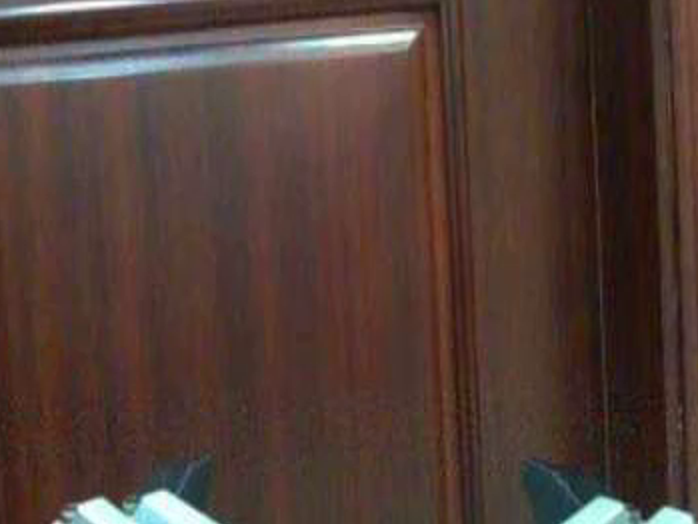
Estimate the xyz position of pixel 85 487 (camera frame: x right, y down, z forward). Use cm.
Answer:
(-21.8, 13.9, 53.2)

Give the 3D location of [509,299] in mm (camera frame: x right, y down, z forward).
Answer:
(138, 24, 563)

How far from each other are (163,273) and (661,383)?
0.391m

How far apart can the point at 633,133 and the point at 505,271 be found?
131 mm

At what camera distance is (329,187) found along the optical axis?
545 millimetres

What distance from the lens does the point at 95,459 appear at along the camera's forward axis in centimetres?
53.2

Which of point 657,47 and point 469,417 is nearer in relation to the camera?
point 657,47

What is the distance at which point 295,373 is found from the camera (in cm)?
54.8

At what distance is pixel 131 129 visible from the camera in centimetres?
52.6

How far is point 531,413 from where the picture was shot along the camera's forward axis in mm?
568

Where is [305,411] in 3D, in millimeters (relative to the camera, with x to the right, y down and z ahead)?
(-38, 94, 550)

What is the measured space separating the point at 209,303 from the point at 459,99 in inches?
9.71

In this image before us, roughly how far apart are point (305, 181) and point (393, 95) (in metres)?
0.092

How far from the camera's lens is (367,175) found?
1.799 feet

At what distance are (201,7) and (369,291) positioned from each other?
0.734 feet

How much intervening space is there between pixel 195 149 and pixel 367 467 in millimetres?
248

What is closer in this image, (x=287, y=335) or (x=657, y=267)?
(x=657, y=267)

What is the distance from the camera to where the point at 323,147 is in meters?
0.544

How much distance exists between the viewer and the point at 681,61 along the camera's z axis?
1.516ft

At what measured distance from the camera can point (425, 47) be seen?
0.549m
